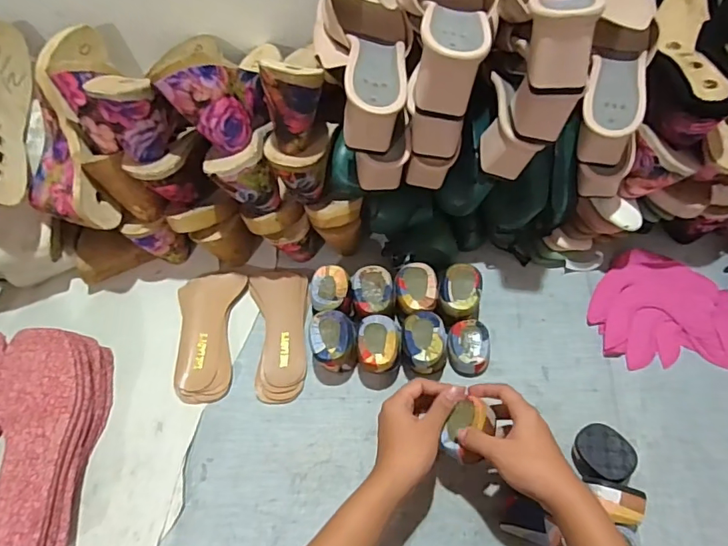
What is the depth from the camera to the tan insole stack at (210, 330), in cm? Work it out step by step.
Edge pixels: (216, 274), (192, 404)
Physical size parallel to the image plane: about 16.4 cm
Size in the image = sqrt((216 - 192)^2 + (404 - 274)^2) = 132 px
Focal length: about 500 px
Distance = focal length * physical size / size in the image = 500 * 16.4 / 132 = 62.1 cm
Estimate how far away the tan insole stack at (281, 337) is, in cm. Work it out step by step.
Edge pixels: (278, 270), (278, 404)
Physical size parallel to the image plane: about 16.7 cm
Size in the image = 404 - 270 = 134 px
Distance = focal length * physical size / size in the image = 500 * 16.7 / 134 = 62.3 cm
